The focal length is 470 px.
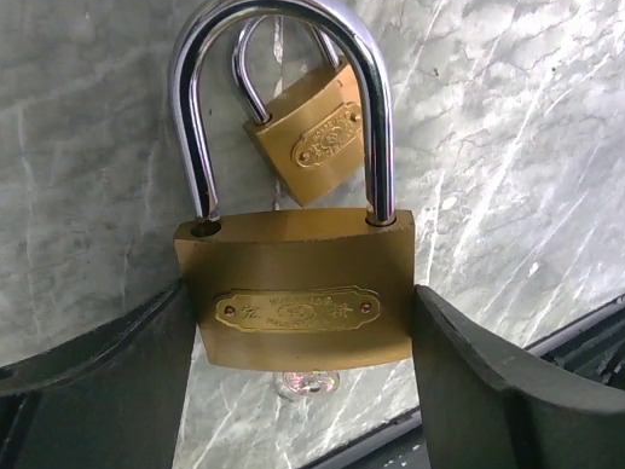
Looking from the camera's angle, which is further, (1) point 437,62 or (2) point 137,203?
(1) point 437,62

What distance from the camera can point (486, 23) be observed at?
171 millimetres

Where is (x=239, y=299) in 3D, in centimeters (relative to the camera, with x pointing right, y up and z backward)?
(-2.1, -1.8, -13.5)

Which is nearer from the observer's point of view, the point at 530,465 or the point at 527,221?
the point at 530,465

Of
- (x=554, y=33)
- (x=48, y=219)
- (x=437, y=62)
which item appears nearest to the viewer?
(x=48, y=219)

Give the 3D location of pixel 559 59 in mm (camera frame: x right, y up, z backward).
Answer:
(108, 76, -203)

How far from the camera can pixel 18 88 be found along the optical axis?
106 mm

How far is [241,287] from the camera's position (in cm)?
13.4

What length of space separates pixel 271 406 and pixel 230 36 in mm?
150

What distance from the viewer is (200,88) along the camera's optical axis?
12.7 cm

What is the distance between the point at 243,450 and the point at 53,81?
16.6 cm

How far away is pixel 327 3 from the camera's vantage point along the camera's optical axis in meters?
0.107

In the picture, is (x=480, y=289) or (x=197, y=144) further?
(x=480, y=289)

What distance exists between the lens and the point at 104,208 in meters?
0.128

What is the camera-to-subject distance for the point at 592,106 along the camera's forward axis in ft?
0.769

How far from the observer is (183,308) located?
0.422 ft

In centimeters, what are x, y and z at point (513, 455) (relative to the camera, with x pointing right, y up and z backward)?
(2.8, -3.1, -6.5)

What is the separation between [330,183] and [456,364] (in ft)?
0.244

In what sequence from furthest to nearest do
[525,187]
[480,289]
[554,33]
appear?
[480,289], [525,187], [554,33]

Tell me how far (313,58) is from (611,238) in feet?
0.916

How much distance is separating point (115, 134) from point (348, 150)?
67 mm

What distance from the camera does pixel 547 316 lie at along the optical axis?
0.321 meters

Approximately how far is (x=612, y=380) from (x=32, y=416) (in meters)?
0.483
